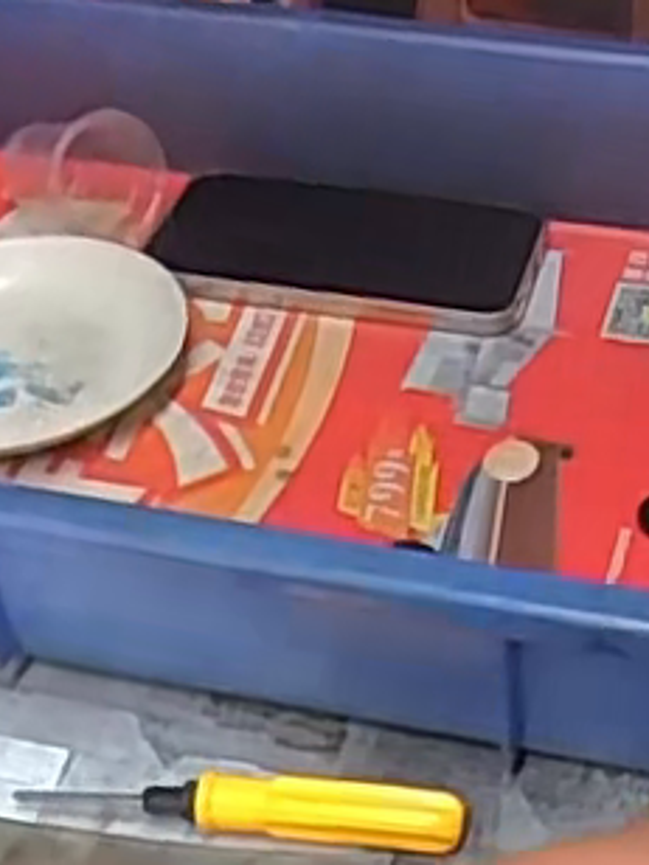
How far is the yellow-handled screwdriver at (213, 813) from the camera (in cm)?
41.9
